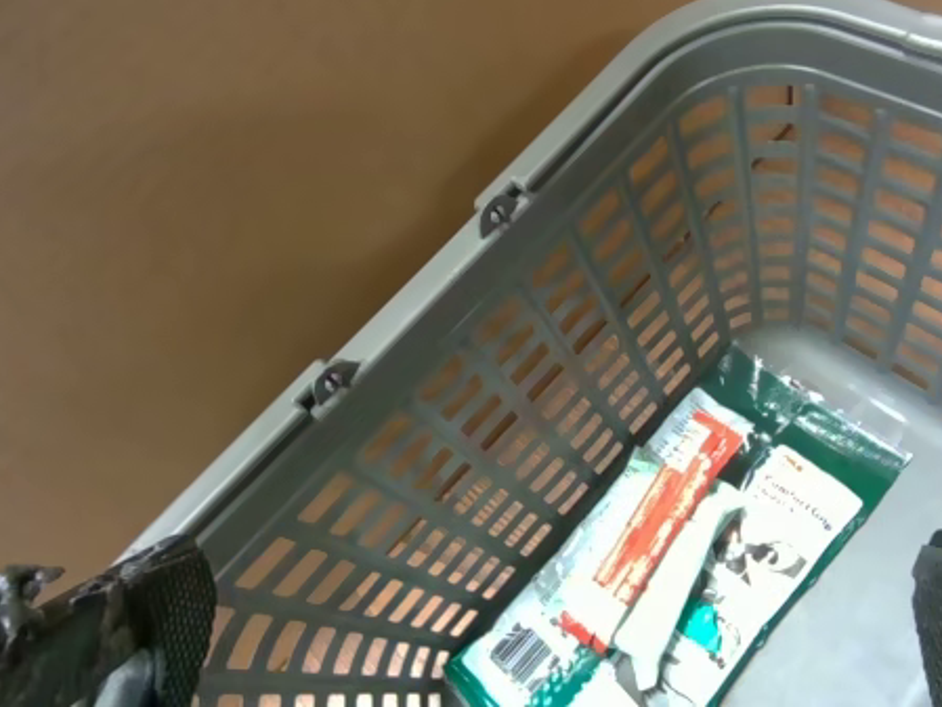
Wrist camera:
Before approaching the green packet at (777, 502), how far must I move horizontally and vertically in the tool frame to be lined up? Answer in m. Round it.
Right by 0.13 meters, down by 0.21 meters
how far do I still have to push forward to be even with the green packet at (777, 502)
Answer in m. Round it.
0.26 meters
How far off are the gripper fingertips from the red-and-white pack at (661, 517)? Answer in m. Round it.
0.32 meters
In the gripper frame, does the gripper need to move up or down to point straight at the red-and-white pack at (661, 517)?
Down
